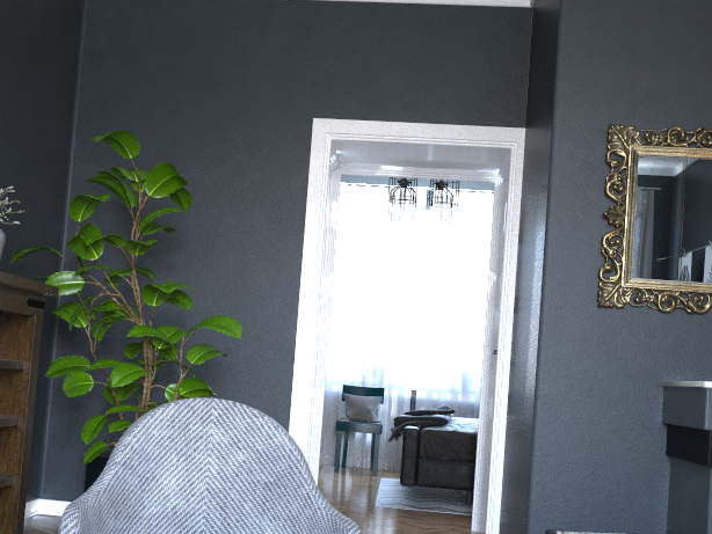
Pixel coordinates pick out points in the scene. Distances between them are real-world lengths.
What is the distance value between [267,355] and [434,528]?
1634 millimetres

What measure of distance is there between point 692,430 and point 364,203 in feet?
21.4

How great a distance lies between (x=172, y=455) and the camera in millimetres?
2393

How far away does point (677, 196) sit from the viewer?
4396 millimetres

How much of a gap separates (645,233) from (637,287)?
0.23 meters

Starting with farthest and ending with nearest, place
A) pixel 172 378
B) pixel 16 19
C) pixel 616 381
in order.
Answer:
pixel 172 378, pixel 16 19, pixel 616 381

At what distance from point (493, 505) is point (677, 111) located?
2.20 meters

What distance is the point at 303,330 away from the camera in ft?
18.1

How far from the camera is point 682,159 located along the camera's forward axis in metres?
4.41

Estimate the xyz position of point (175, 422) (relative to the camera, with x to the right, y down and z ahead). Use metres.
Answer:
(-0.43, 0.37, 2.41)

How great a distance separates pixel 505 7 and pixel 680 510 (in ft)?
9.49

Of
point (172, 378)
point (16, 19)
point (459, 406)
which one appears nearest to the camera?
point (16, 19)

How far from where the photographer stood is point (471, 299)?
1006 cm

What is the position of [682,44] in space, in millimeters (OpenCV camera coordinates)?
(1365, -932, 4486)

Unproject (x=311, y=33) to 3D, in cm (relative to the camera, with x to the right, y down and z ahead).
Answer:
(-25, -129, 574)

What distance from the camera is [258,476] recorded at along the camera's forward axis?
7.93 ft

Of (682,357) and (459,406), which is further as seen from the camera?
(459,406)

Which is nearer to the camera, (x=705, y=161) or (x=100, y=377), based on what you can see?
(x=705, y=161)

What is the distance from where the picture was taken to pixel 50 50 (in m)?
5.33

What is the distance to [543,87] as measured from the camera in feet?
16.1

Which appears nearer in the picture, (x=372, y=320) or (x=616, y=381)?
(x=616, y=381)

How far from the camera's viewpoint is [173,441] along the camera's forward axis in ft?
7.88

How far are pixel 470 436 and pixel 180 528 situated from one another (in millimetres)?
5092
